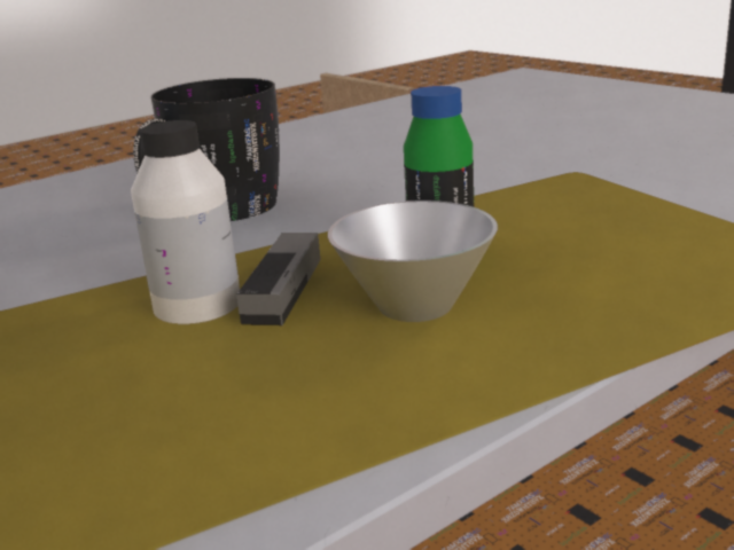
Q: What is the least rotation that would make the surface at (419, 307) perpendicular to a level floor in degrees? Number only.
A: 30
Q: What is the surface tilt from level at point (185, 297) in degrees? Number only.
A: 89
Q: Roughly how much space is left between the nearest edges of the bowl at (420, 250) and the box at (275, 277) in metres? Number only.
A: 0.034
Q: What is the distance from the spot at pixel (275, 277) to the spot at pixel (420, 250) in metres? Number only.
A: 0.087
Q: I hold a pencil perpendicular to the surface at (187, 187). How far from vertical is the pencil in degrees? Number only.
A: 59
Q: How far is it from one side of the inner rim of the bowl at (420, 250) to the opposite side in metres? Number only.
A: 0.087
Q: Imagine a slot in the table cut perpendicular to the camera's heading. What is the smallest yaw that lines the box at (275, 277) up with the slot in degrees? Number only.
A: 80
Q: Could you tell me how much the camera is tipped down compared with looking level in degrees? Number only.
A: 24
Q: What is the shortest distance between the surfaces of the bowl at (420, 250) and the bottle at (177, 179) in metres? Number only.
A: 0.058
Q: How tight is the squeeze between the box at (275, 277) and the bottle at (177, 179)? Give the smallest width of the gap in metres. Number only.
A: 0.010
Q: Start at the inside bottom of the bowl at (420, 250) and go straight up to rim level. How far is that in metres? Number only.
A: 0.040
